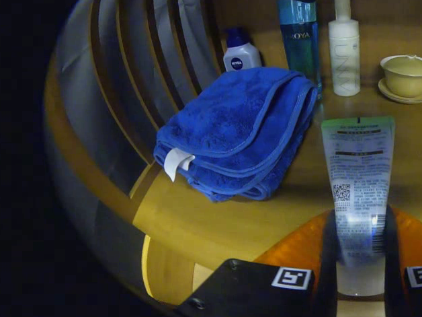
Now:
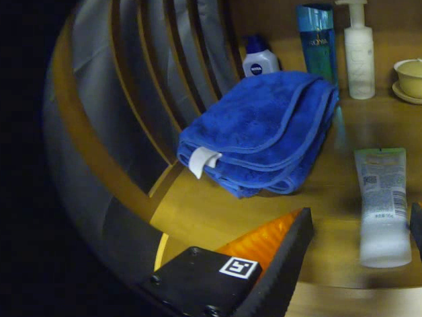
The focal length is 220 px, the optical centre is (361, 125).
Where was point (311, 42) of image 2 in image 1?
[292, 36]
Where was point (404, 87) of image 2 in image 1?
[391, 85]
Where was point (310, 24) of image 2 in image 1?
[292, 17]
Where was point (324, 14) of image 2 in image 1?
[307, 6]
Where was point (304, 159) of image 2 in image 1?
[278, 164]
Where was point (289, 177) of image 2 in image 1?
[262, 183]
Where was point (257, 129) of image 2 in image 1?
[228, 132]
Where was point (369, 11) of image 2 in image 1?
[355, 3]
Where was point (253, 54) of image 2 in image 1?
[234, 47]
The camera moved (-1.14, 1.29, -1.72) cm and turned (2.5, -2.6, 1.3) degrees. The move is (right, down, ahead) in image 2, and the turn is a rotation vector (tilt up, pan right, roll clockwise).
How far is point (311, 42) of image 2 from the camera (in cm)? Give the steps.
Match in image 1: (292, 36)
Lens distortion: too large to triangulate
Depth ≈ 28.7 cm
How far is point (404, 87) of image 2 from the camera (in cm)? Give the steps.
Match in image 1: (391, 85)
Lens distortion: too large to triangulate
Depth ≈ 33.0 cm
